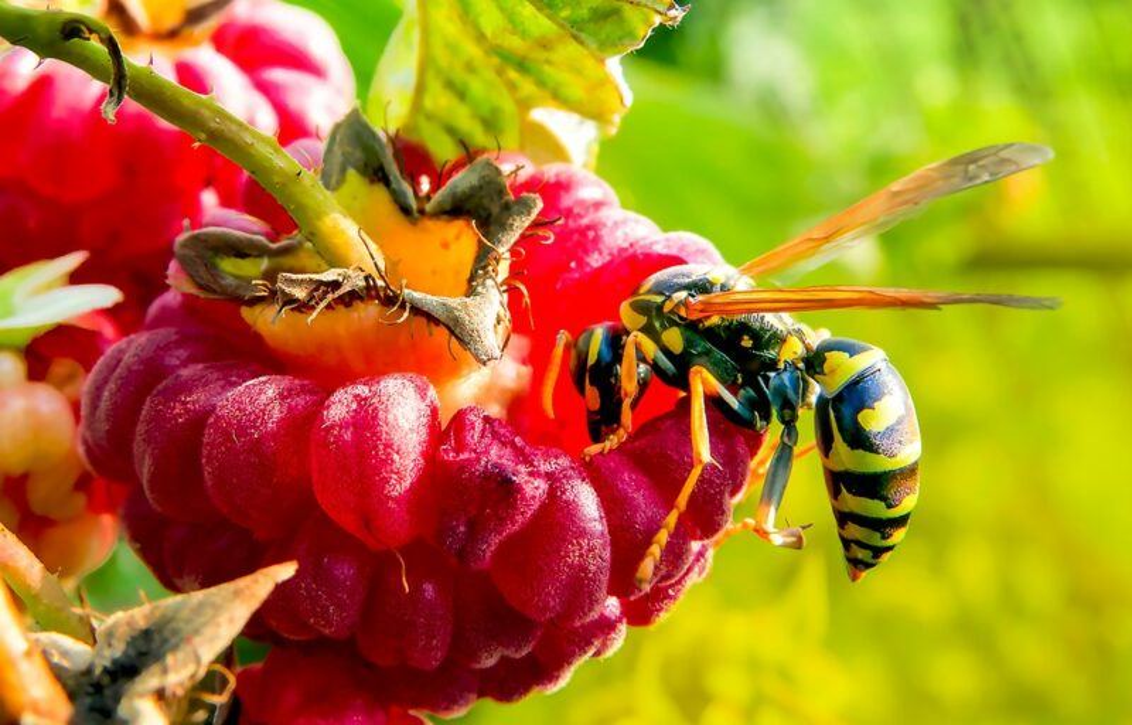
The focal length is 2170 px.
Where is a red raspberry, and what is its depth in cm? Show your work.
Location: (412, 483)
Edges: (95, 466), (746, 466)
Size in pixels = 746 − 95 = 651 px
Real size ≈ 1.9 cm
Distance from the camera = focal length × real size ÷ size in pixels = 2170 × 1.9 ÷ 651 = 6.3 cm
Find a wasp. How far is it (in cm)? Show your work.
Location: (784, 364)
Edges: (585, 453), (1052, 156)
Size in pixels = √((1052 − 585)² + (453 − 156)²) = 553 px
Real size ≈ 1.9 cm
Distance from the camera = focal length × real size ÷ size in pixels = 2170 × 1.9 ÷ 553 = 7.5 cm
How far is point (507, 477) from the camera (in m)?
0.06
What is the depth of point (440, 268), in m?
0.07
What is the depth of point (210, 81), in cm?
7.4
